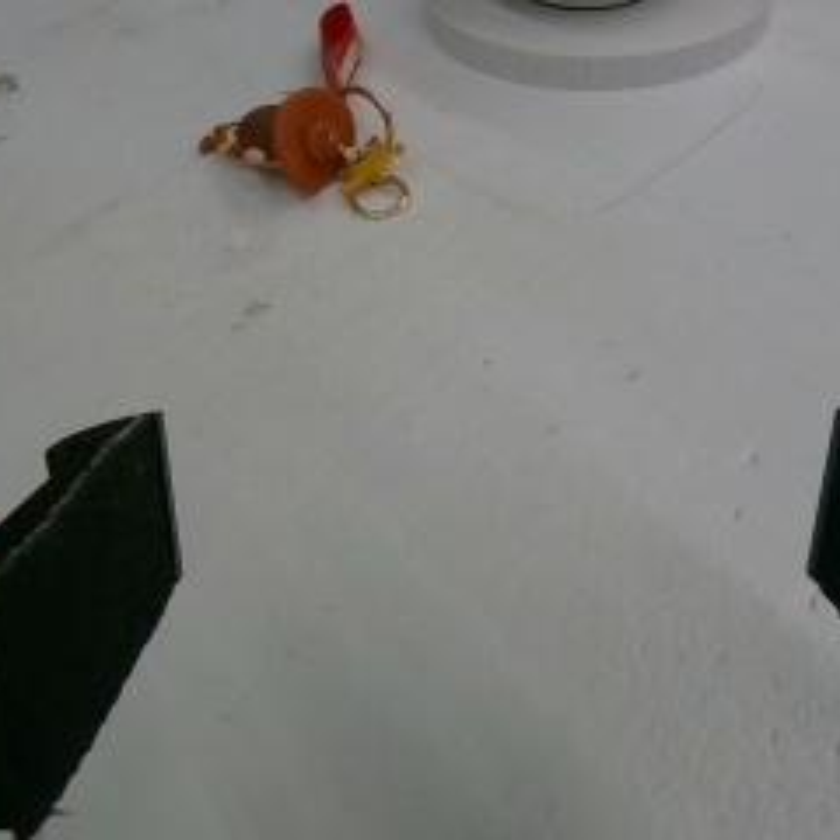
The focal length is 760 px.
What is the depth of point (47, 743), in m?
0.067
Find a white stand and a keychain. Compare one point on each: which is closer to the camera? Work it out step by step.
White stand: at (642, 43), depth ≈ 32.6 cm
Keychain: at (292, 138), depth ≈ 28.1 cm
Depths: 28.1 < 32.6
Closer: keychain
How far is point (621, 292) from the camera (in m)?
0.252
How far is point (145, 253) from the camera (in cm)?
28.8
